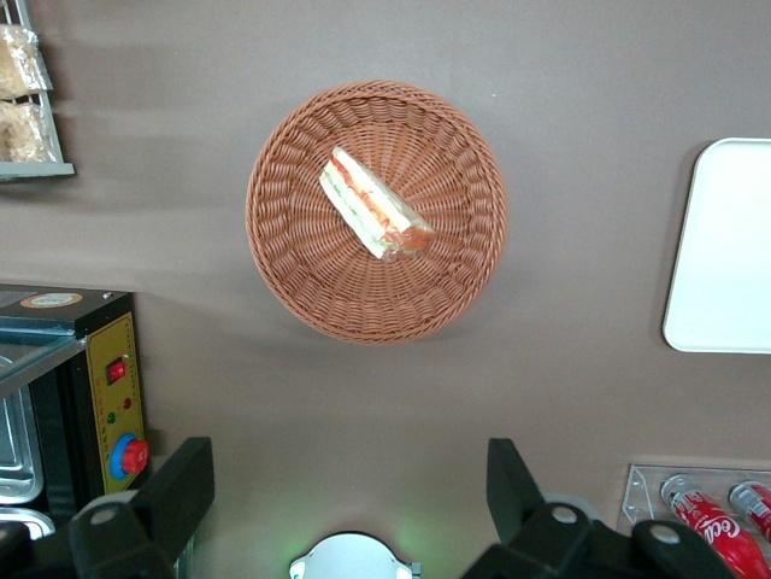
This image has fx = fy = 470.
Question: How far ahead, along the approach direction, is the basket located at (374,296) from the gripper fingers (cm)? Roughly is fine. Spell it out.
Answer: forty-three centimetres

